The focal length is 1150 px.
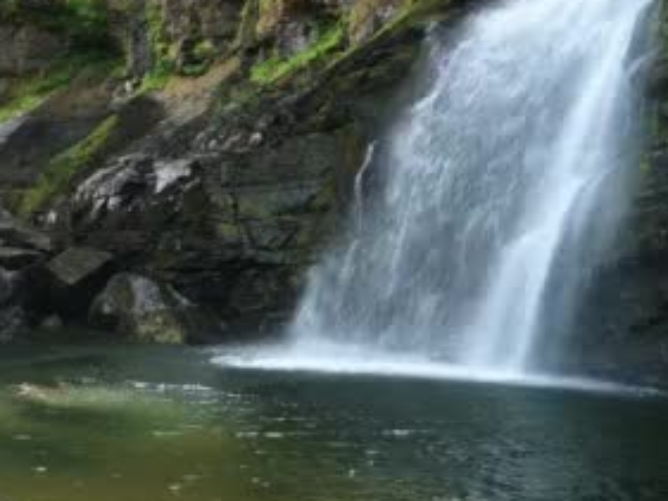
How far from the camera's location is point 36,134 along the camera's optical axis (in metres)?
27.5

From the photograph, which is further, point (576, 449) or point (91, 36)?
point (91, 36)

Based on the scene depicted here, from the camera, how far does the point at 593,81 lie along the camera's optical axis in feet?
54.3

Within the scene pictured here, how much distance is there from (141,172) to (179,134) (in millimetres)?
1608

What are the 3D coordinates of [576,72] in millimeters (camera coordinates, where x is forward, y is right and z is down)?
(17043, 3501, -2581)

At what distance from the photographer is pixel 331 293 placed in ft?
65.3

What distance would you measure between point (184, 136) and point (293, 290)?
4835 mm

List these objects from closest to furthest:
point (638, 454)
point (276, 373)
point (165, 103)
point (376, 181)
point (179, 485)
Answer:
point (179, 485)
point (638, 454)
point (276, 373)
point (376, 181)
point (165, 103)

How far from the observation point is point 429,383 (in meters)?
14.8

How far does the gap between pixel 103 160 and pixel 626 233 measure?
44.0 ft

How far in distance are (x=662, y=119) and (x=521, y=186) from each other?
119 inches

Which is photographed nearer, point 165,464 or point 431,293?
point 165,464

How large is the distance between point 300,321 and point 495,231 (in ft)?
15.5

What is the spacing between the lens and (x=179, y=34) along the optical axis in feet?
91.6

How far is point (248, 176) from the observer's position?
21070 millimetres

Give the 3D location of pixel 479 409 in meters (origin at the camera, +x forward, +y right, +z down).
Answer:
(12.65, 1.57, 1.74)

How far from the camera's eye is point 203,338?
802 inches

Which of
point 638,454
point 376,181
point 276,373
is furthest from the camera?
point 376,181

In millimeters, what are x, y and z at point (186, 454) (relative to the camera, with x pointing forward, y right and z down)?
(10002, -1291, 1791)

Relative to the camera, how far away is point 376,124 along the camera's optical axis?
20080 millimetres

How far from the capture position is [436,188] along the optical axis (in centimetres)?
1853

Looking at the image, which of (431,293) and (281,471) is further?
(431,293)

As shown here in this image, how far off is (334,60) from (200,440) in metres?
13.7
